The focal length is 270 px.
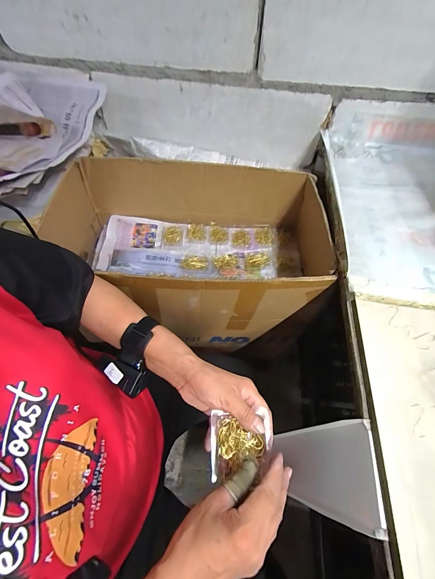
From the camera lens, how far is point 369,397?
371mm

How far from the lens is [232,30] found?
57.0cm

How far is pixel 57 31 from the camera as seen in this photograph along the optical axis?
619mm

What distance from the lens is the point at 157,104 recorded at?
2.343ft

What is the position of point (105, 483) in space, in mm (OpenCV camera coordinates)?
(-125, 216, 297)

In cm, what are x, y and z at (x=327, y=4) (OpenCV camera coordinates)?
(21.1, -54.6, 51.2)

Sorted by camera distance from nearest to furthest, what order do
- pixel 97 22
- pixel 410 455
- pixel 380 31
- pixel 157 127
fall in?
pixel 410 455, pixel 380 31, pixel 97 22, pixel 157 127

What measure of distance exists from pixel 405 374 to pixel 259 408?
0.219 metres

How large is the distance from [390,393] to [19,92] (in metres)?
0.942

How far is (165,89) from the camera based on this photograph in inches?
26.78

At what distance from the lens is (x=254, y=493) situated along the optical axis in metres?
0.261

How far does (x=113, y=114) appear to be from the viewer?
2.422 ft

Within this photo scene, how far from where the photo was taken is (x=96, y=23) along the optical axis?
1.965 ft

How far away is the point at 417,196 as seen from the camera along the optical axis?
1.945ft

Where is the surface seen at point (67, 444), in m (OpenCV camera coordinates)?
(-0.142, 0.147, 0.254)

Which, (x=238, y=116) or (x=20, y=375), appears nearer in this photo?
(x=20, y=375)

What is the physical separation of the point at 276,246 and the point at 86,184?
1.763 feet

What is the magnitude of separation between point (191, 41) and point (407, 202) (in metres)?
0.593

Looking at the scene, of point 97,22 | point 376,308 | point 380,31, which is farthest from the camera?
point 97,22

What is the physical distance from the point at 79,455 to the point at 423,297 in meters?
0.543

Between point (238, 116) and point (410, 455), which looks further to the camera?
point (238, 116)

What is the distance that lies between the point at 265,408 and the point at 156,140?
72.9cm

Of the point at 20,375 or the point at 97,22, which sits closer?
the point at 20,375
